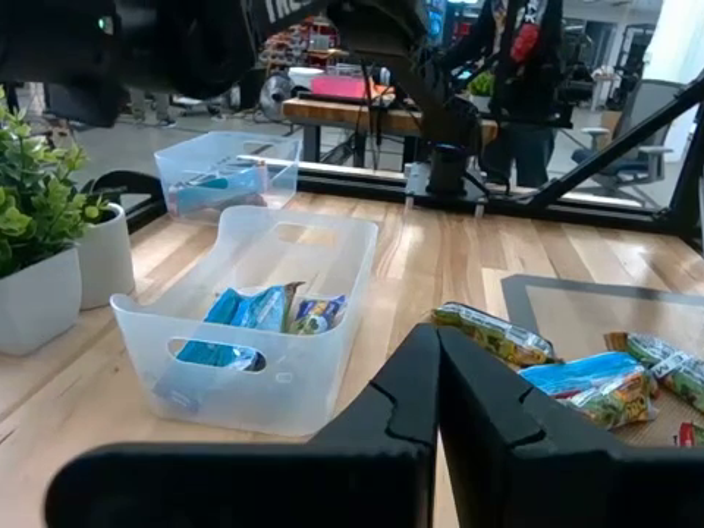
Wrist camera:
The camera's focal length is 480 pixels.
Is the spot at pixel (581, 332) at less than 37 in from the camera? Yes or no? Yes.
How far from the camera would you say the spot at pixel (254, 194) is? 24.6 in.
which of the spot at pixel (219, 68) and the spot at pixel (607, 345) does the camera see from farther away The spot at pixel (607, 345).
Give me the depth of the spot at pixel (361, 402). 2.7 in.
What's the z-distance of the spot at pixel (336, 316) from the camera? 15.6 in.
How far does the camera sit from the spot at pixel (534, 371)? 13.4 in.
